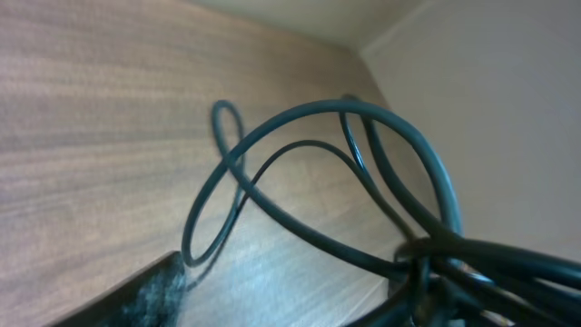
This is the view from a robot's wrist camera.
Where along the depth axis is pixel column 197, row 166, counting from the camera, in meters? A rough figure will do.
Approximately 0.33 m
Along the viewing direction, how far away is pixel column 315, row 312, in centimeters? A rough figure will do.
Approximately 35 cm
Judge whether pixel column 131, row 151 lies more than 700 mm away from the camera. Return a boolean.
False
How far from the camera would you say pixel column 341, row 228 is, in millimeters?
Approximately 454 mm
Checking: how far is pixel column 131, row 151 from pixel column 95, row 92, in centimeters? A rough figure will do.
Approximately 7 cm
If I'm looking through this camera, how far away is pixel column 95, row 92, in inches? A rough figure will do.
Approximately 11 in
